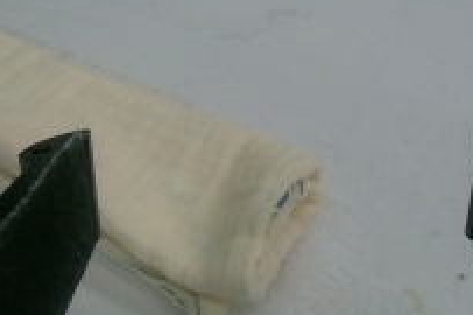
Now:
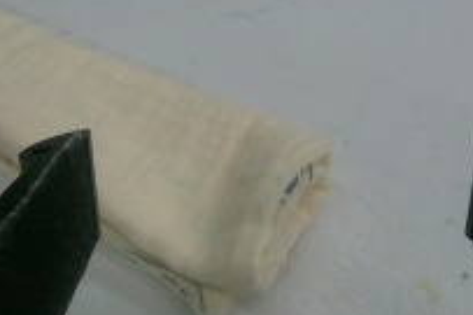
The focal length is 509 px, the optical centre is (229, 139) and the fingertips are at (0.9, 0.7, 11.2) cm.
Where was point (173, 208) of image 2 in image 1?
[171, 222]
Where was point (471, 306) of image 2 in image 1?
[455, 314]
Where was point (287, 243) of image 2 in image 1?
[279, 255]
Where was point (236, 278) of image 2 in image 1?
[230, 288]
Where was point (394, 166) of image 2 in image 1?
[382, 181]
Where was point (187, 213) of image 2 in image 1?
[184, 226]
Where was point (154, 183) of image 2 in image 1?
[153, 198]
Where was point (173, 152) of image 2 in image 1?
[171, 169]
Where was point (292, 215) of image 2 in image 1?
[284, 228]
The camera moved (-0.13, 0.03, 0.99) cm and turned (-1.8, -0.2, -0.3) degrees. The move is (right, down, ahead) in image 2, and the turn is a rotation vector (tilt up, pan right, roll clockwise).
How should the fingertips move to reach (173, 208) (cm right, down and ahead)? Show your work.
Same point in image 1: (171, 222)
Lens distortion: small
Without the rotation = (171, 222) rotated by (1.8, 0.2, 0.3) degrees = (173, 205)
Parallax in y = 205 - 208 = -3 px, too small to triangulate
Depth by eye ≈ 17.2 cm
Right of the camera = (x - centre x) × depth / focal length = (173 - 229) × 17.2 / 509 = -1.9 cm
Down from the camera = (y - centre y) × depth / focal length = (208 - 139) × 17.2 / 509 = 2.3 cm
Offset = (right, down, depth) - fingertips = (-1.9, 2.3, 17.2) - (0.9, 0.7, 11.2) = (-2.8, 1.6, 6.0) cm
Would closing now pinch that exact spot? no
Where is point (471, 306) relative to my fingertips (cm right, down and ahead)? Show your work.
Same point in image 1: (455, 314)
Lens distortion: small
Without the rotation = (455, 314) rotated by (1.8, 0.2, 0.3) degrees = (454, 298)
Parallax in x = 454 - 471 = -17 px
Pixels from centre = 454 - 229 = 225 px
Depth = (focal length × move right - pixels from centre × move ahead) / parallax = (509 × (-0.13) - 225 × 0.99) / (-17) = (-66.17 - 222.75) / (-17) = -288.92 / (-17) = 17.0 cm
Right of the camera ≈ 8.2 cm
Down from the camera ≈ 5.7 cm
Offset = (right, down, depth) - fingertips = (8.2, 5.7, 17.0) - (0.9, 0.7, 11.2) = (7.3, 5.0, 5.8) cm
Would closing now pinch that exact spot? no
